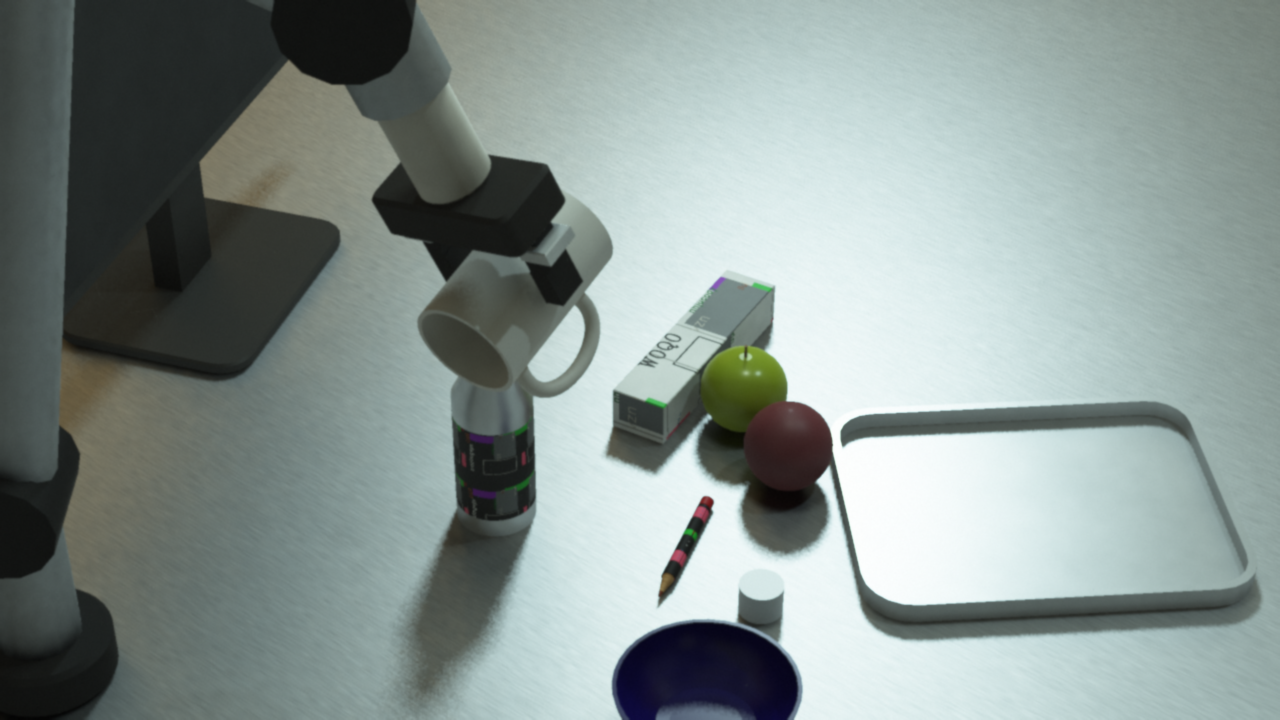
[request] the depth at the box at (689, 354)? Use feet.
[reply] about 5.9 feet
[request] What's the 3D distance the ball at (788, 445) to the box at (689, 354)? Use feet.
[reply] about 0.5 feet
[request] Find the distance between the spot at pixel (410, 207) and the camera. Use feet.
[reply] about 4.4 feet
